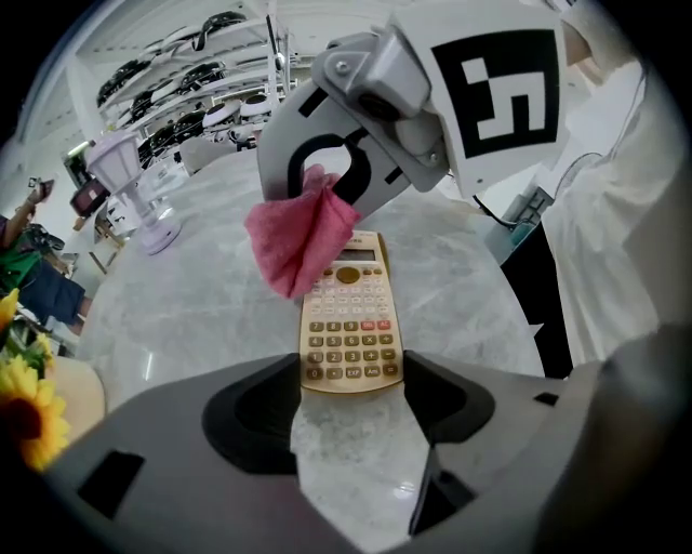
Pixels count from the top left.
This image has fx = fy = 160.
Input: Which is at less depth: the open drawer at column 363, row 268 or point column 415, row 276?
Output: no open drawer in view
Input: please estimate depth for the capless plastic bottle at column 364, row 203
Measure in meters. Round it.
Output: capless plastic bottle not found
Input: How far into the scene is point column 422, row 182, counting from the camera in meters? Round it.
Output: 0.12 m
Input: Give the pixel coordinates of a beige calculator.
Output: column 348, row 314
